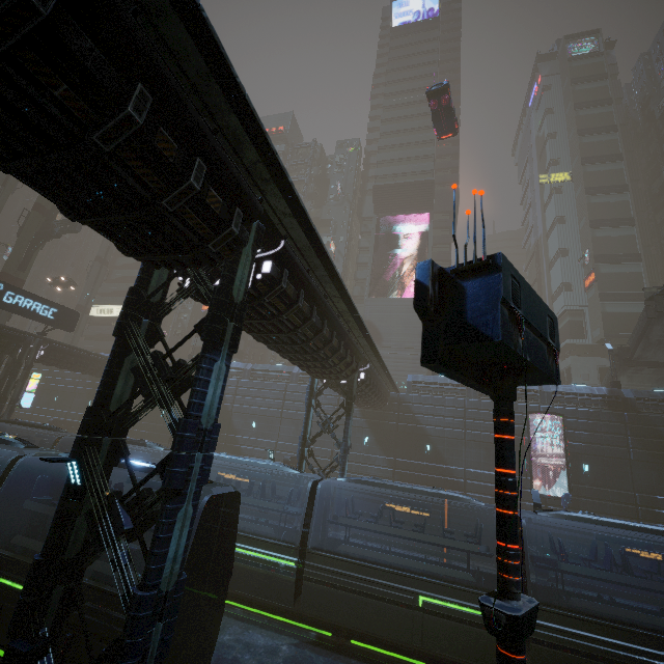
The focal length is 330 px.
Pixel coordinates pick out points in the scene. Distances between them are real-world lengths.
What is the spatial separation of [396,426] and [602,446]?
1628 centimetres

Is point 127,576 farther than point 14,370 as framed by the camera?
No

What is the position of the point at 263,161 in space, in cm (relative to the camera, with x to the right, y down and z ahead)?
(-147, -364, 707)

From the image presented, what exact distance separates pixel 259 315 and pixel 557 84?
82833 mm

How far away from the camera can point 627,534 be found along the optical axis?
80.2 feet

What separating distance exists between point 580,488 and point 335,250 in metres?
43.4

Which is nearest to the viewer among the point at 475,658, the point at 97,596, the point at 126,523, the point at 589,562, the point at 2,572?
the point at 126,523

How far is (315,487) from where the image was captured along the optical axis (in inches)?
627

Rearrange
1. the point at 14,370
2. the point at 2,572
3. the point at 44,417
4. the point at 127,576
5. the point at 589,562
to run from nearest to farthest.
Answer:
the point at 127,576
the point at 2,572
the point at 589,562
the point at 14,370
the point at 44,417

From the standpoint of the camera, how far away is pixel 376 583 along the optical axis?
42.7 ft

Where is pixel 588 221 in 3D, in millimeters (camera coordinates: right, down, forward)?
(38285, -16474, 49500)

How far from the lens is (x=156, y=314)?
29.7ft

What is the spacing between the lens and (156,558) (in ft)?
19.9

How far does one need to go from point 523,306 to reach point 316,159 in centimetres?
6716

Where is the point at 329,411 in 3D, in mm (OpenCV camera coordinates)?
(-262, 8031, 33594)

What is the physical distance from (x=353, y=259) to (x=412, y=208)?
1810 centimetres

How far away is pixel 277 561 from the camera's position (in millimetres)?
14250

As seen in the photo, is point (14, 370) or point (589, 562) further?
point (14, 370)

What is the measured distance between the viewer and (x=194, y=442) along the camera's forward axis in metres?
6.88

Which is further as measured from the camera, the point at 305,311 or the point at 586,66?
the point at 586,66

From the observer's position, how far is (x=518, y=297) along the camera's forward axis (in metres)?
4.58

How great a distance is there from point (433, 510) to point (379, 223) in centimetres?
4758

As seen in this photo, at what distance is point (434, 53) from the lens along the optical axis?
5847 centimetres
